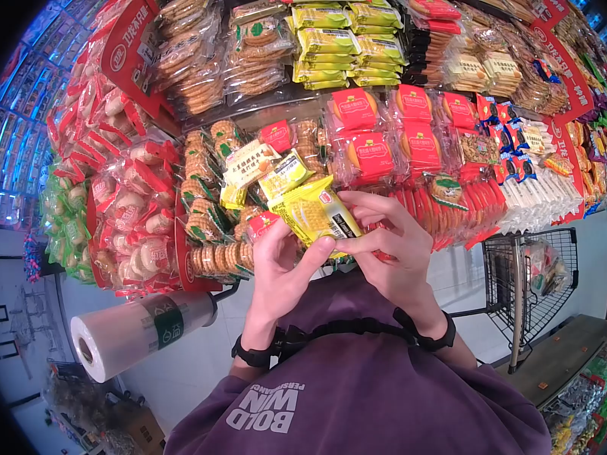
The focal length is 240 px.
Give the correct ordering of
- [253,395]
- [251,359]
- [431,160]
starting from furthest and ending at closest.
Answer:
[431,160] > [251,359] > [253,395]

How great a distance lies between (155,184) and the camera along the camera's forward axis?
1.040ft

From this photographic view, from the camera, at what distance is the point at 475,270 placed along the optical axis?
45.59 inches

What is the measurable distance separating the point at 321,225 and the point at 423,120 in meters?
0.266

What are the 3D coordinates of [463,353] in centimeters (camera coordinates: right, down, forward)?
(23.8, 19.0, 25.3)

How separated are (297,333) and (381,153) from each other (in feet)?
0.933

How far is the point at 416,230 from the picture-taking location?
0.194 meters

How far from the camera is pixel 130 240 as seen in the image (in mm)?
318

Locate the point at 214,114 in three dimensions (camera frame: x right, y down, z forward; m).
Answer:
(-0.165, -0.204, 0.367)

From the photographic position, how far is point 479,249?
114.9cm

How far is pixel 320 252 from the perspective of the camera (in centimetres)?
20.6

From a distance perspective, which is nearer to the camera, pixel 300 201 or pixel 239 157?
pixel 300 201

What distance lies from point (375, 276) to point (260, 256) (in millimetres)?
113

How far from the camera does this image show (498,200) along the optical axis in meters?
0.300

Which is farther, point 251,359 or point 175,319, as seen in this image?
point 175,319

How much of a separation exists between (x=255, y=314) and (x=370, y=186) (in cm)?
24.4

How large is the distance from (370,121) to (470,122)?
0.183 metres

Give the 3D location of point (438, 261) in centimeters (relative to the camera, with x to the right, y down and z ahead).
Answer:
(79.5, 20.1, 121.5)

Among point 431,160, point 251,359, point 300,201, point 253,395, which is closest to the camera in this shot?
point 300,201

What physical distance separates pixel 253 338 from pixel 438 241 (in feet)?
1.024

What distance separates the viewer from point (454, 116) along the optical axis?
29.7 centimetres

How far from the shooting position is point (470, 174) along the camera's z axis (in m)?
0.328

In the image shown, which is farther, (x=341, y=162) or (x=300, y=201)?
(x=341, y=162)
